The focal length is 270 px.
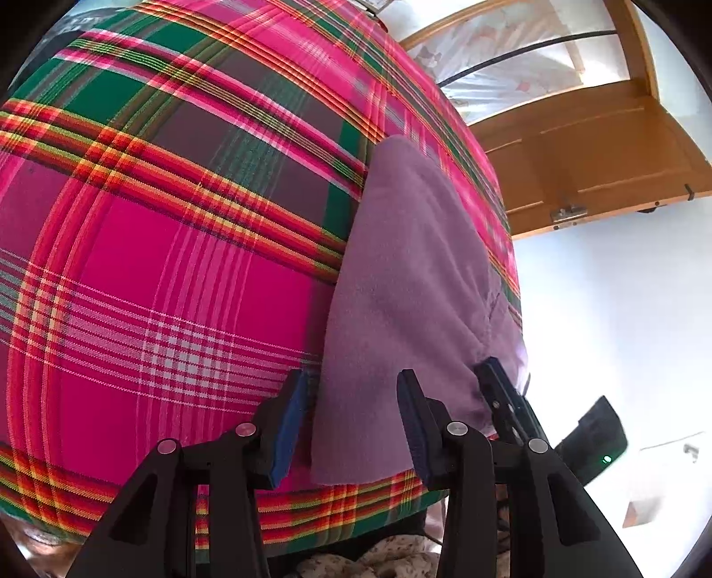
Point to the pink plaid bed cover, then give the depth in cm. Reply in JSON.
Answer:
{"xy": [169, 249], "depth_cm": 9.2}

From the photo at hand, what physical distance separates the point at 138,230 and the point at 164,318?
0.124ft

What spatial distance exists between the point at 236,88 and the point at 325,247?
0.12 metres

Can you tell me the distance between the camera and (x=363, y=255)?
0.14 metres

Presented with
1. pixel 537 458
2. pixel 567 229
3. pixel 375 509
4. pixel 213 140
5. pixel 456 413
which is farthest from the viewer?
pixel 567 229

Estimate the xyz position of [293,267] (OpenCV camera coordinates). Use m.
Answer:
(-0.031, -0.020, 0.135)

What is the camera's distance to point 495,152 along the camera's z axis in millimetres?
1270

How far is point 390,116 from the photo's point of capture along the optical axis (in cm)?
24.7

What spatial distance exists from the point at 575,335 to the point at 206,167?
1.41 meters

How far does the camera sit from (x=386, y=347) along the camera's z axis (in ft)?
0.44

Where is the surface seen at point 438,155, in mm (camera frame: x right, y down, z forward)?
(113, -203, 319)

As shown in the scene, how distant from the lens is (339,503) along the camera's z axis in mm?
128

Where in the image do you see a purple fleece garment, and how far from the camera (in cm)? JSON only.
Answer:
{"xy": [410, 284], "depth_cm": 14.2}

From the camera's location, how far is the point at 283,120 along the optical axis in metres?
0.14

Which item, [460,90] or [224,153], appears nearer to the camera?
[224,153]

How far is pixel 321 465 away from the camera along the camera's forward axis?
11.9 cm

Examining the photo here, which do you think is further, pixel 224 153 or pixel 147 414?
pixel 224 153

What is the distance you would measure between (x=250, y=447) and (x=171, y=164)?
0.397 ft

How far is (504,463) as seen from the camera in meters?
0.06
